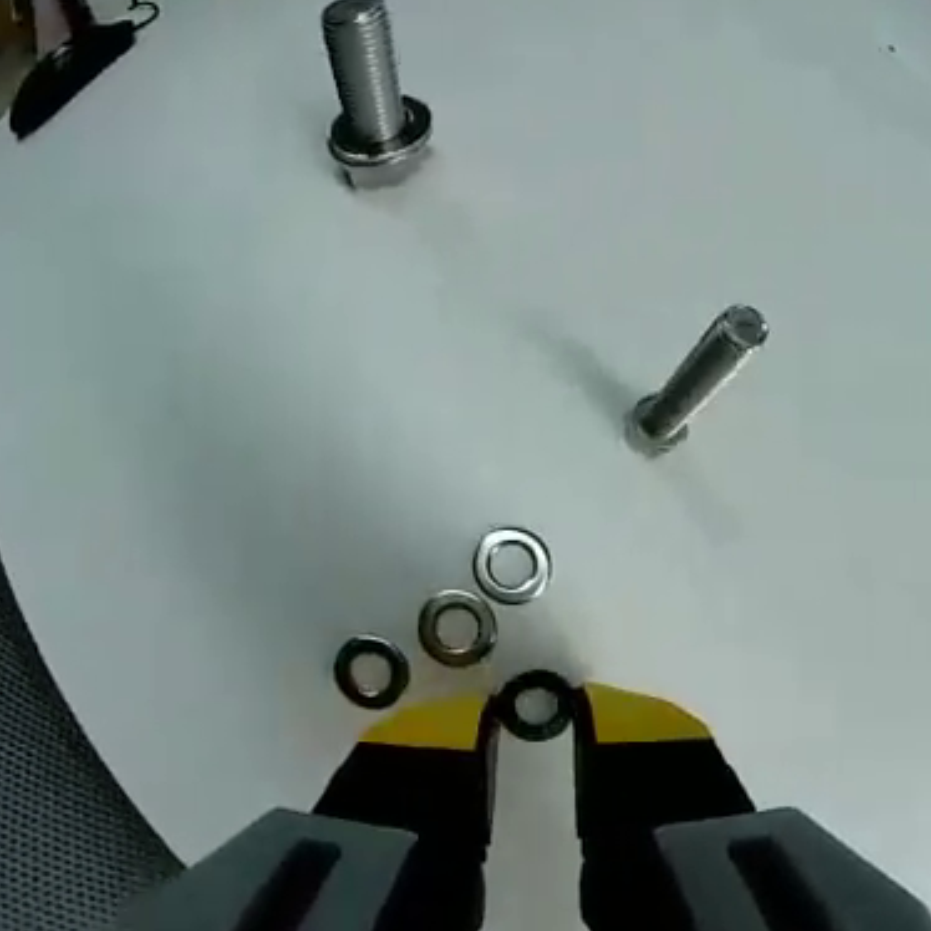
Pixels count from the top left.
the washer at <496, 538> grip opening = 1.9 centimeters
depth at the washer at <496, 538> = 13.1 centimeters
